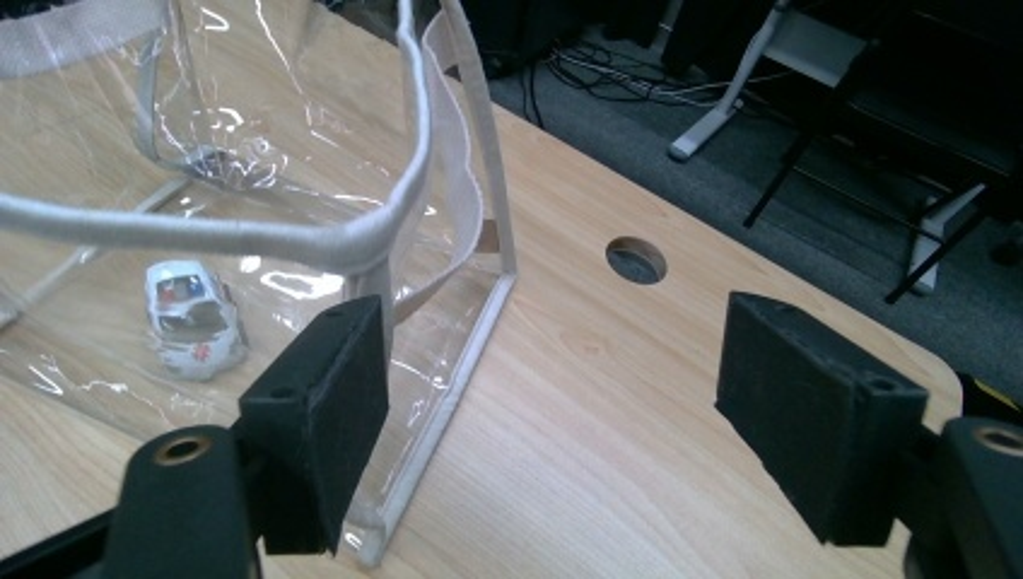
What is the longest measurement of the car at (196, 326)?
Answer: 64 mm
